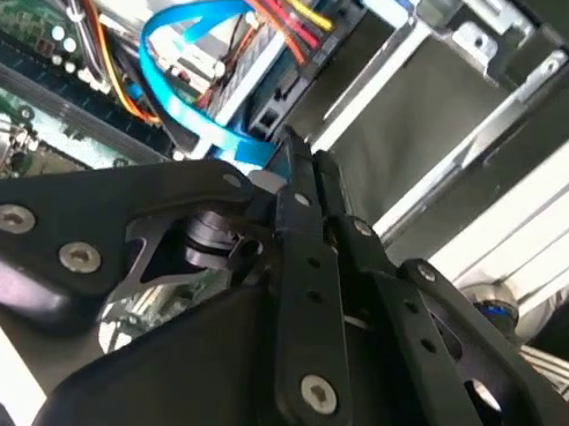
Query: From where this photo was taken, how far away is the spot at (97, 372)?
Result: Around 6.0cm.
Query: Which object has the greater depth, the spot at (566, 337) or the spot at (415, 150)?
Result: The spot at (566, 337).
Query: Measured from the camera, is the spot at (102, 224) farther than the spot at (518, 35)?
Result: No.
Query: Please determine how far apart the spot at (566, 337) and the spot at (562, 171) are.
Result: Around 48.6cm.
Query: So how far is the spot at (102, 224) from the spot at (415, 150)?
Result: Around 19.4cm.
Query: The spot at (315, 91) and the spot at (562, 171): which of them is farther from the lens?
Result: The spot at (562, 171).
